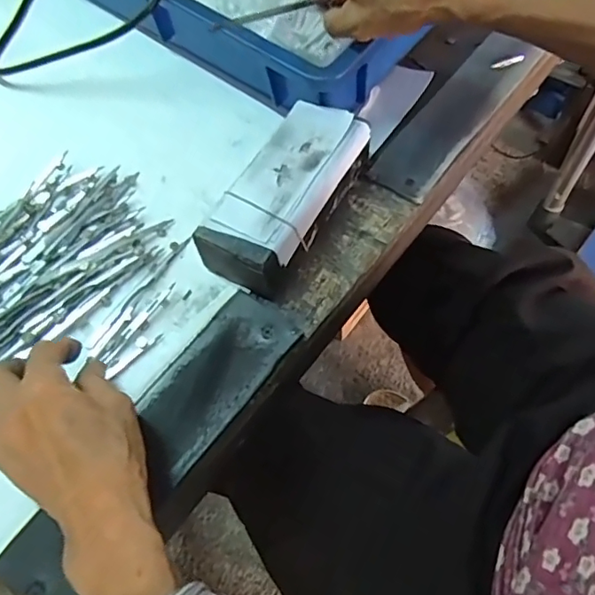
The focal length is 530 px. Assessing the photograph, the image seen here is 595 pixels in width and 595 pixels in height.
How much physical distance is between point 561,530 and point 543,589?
0.105ft

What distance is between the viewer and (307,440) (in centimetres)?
44.0

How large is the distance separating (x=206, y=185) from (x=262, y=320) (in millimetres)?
144

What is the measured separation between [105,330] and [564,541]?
1.011 feet

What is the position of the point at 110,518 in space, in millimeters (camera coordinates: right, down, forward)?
(-85, 101, 245)

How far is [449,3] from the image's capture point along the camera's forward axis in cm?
33.3

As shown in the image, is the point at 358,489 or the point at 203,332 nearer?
the point at 203,332

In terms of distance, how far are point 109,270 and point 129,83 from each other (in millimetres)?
238

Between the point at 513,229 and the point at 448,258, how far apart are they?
2.329ft

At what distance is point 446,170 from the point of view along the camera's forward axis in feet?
1.376

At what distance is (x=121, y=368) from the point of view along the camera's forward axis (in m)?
0.355

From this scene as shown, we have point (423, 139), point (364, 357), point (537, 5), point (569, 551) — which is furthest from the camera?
point (364, 357)

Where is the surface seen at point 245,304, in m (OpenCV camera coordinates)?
(-0.036, 0.005, 0.367)

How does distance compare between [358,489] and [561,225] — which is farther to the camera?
[561,225]

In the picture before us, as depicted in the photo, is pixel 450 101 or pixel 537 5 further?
pixel 450 101

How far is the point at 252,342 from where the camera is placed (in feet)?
1.152

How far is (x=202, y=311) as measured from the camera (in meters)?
0.375

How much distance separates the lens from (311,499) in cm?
42.1

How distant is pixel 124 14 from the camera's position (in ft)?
1.864

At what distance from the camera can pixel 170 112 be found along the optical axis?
1.626 feet

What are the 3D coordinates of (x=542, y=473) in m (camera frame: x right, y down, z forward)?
(0.153, 0.110, 0.330)

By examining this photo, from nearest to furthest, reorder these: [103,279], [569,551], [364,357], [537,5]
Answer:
[569,551]
[537,5]
[103,279]
[364,357]

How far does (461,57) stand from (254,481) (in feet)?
1.413
